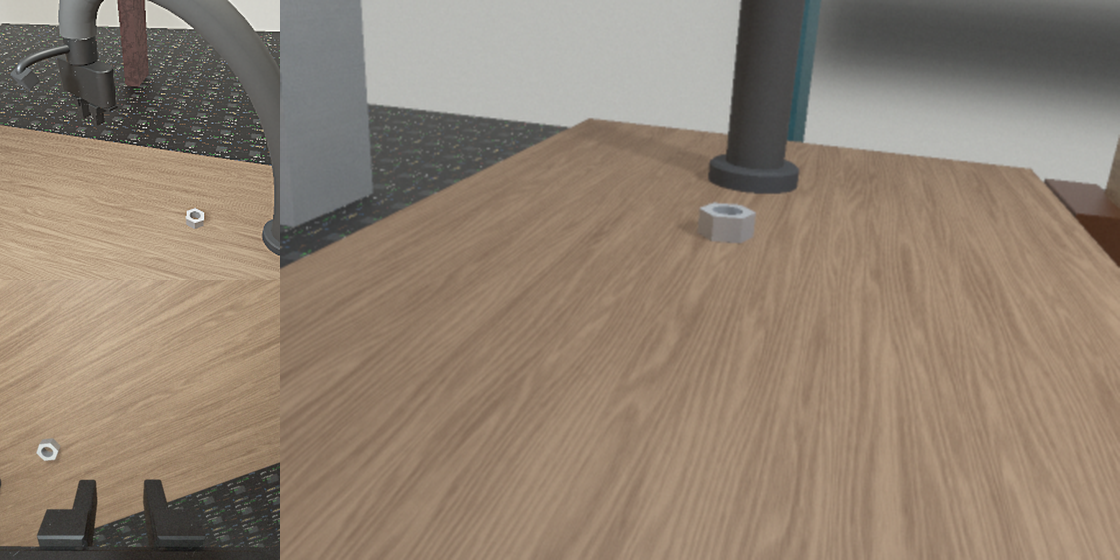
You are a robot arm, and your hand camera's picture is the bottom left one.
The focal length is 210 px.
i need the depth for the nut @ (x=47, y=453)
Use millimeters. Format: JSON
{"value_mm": 441}
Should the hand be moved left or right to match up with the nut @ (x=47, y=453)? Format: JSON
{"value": "left"}
